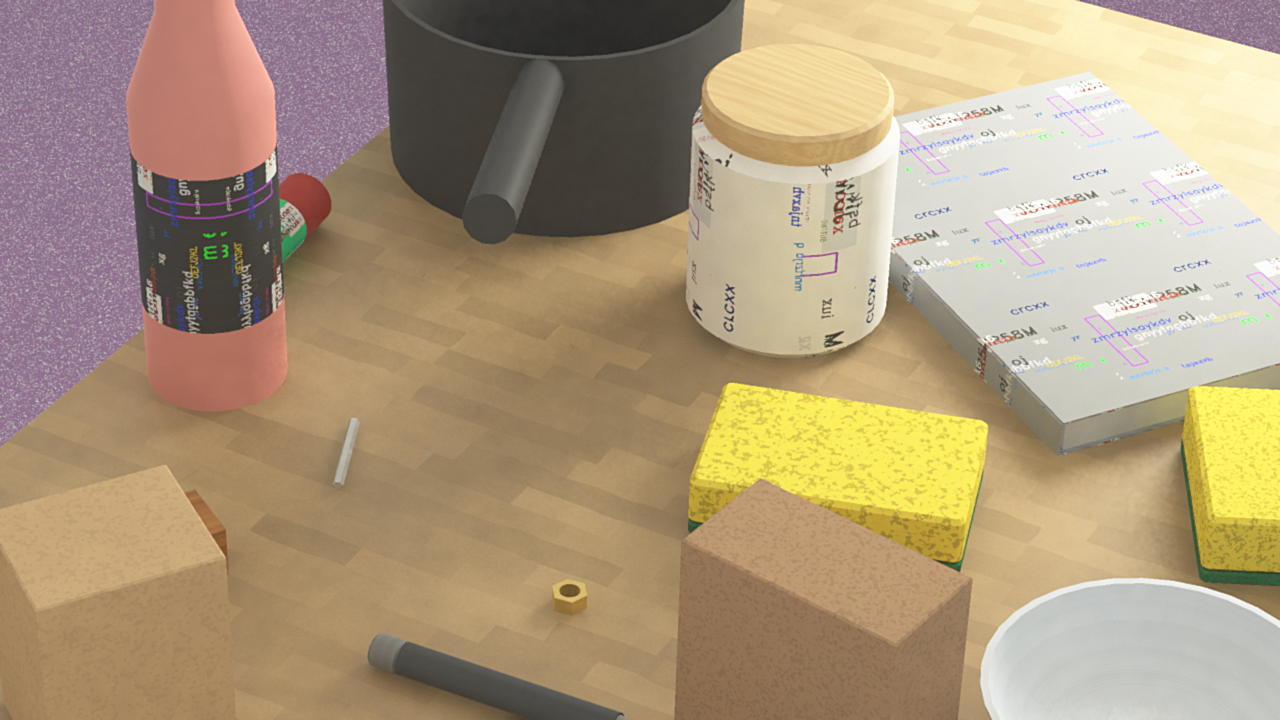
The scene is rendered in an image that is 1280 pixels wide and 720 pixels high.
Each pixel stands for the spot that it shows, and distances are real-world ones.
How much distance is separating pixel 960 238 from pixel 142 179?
0.378 m

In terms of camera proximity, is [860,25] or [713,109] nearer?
[713,109]

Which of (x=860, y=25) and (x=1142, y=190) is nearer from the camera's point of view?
(x=1142, y=190)

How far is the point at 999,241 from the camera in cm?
145.8

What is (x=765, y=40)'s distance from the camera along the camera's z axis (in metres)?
1.641

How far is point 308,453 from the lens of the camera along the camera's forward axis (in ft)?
4.407

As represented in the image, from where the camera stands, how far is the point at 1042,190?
4.905 ft

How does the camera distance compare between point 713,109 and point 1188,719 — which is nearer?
point 1188,719

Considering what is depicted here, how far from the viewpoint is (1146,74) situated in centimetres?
162.1

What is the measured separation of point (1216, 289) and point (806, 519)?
34.1 centimetres

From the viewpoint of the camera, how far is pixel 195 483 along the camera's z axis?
132.4 cm

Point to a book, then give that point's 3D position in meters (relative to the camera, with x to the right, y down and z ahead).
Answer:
(1081, 260), at (0.198, -0.045, 1.447)

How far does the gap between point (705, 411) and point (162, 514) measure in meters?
0.295

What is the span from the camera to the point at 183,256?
1.322 m

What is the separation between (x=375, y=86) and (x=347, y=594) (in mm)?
2000

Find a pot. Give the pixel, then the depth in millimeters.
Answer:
[584,103], 1442 millimeters

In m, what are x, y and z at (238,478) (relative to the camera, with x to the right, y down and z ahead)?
(-0.166, 0.049, 1.328)

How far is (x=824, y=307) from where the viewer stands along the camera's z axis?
4.557 ft

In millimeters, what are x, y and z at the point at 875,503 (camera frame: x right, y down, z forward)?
(94, 57, 1278)
